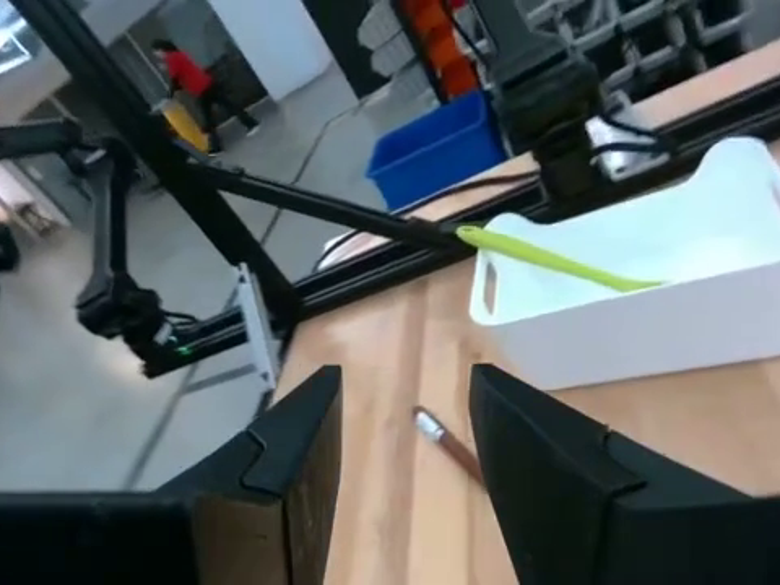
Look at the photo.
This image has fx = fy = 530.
To grasp the green spoon, the jaws have to slide right.
The axial distance from the jaws to the green spoon is 12 inches.
